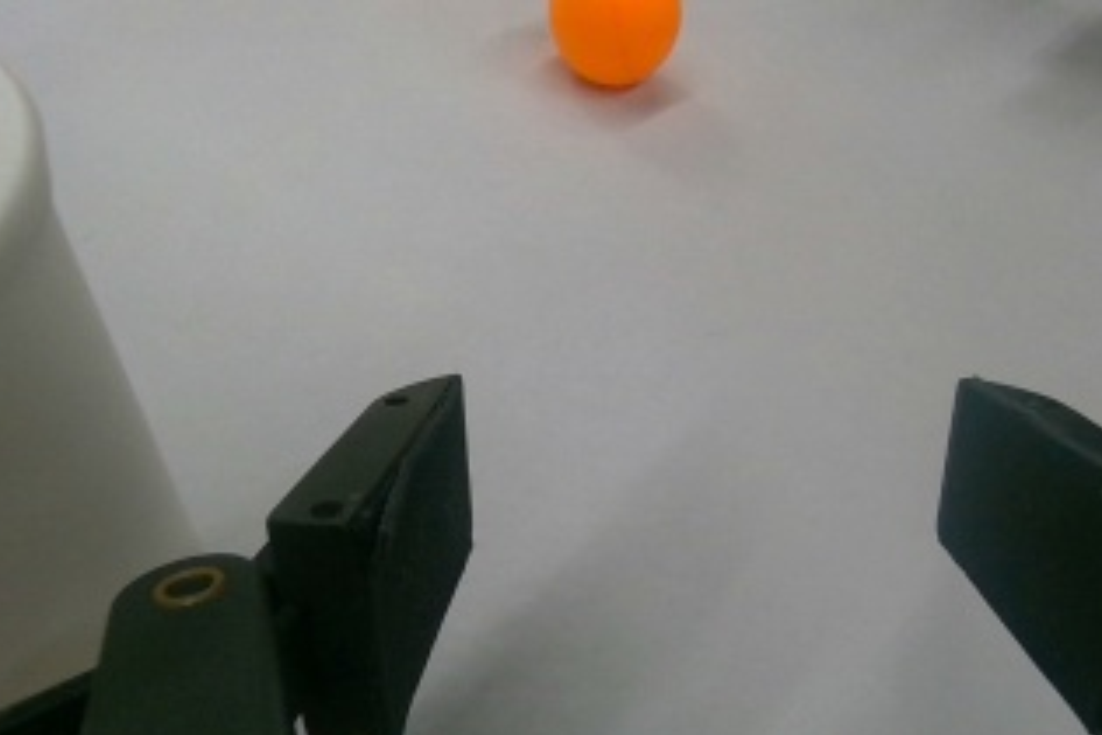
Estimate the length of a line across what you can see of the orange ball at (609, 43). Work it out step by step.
True size ≈ 3.4 cm
Endpoints: (557, 43), (673, 43)
Apparent size = 673 - 557 = 116 px
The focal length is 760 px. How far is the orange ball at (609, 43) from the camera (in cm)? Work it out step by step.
Distance from the camera = focal length · true size / apparent size = 760 · 3.4 / 116 = 22.3 cm
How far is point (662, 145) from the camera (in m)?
0.229
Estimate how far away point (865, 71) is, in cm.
27.9
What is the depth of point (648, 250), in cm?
20.1
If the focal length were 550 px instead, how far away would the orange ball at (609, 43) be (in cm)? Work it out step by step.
Distance from the camera = focal length · true size / apparent size = 550 · 3.4 / 116 = 16.1 cm
